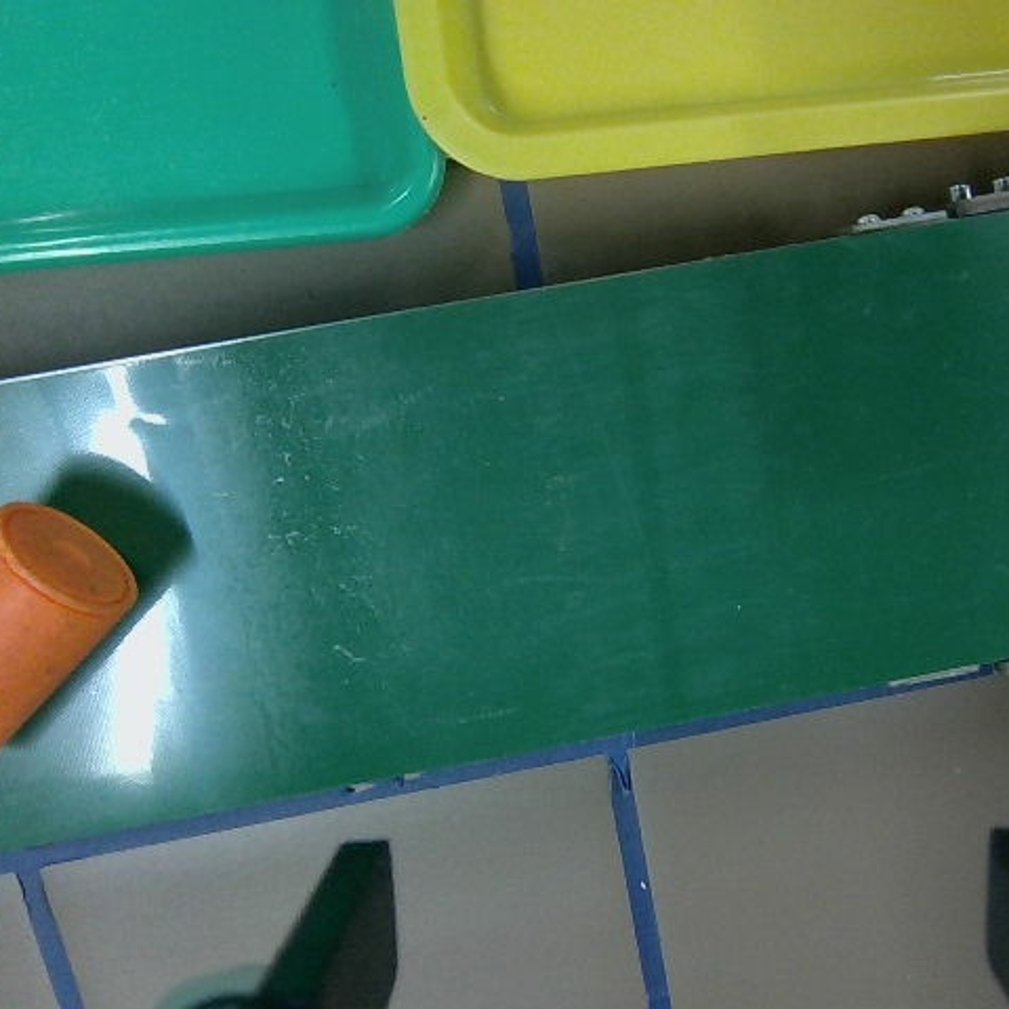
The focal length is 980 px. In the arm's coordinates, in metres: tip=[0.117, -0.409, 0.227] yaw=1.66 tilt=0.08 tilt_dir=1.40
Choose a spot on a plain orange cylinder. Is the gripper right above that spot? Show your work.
Plain orange cylinder: pixel (34, 589)
Where the gripper would land: (610, 615)
Error right in the image: about -0.167 m
Error up in the image: about 0.020 m
Image right, in the arm's axes = (cos(yaw), sin(yaw)) = (cos(1.66), sin(1.66)) = (-0.089, 0.996)
Image up, in the arm's axes = (-sin(yaw), cos(yaw)) = (-0.996, -0.089)
Move = error right * image right + error up * image up = -0.167 * (-0.089, 0.996) + 0.020 * (-0.996, -0.089) = (-0.005, -0.168) m
Goal = tip + move = (0.117, -0.409) + (-0.005, -0.168) = (0.112, -0.577) m
Distance to move = sqrt((-0.005)^2 + (-0.168)^2) = 0.168 m
Lined up (within 0.02 m)? 0.168 >= 0.02, so no
